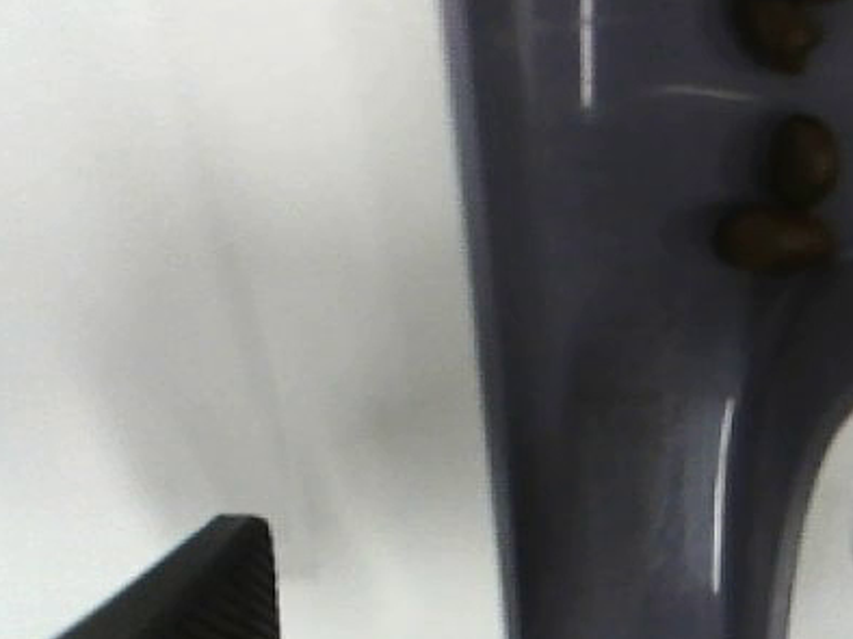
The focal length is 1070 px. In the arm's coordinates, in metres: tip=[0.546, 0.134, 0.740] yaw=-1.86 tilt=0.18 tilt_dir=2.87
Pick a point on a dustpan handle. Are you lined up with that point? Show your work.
Dustpan handle: at (626, 488)
Where the gripper would land: (572, 430)
Offset right in the picture ≈ 0.008 m
Offset up in the picture ≈ -0.009 m
Picture right, in the arm's axes = (cos(yaw), sin(yaw)) = (cos(-1.86), sin(-1.86)) = (-0.285, -0.958)
Picture up, in the arm's axes = (-sin(yaw), cos(yaw)) = (0.958, -0.285)
Move = offset right · picture right + offset up · picture up = 0.008 · (-0.285, -0.958) + (-0.009) · (0.958, -0.285) = (-0.011, -0.005) m
New position = tip + move = (0.546, 0.134) + (-0.011, -0.005) = (0.535, 0.129) m
Length of the move = √((-0.011)² + (-0.005)²) = 0.012 m
Lined up (within 0.02 m)? 0.012 < 0.02, so yes
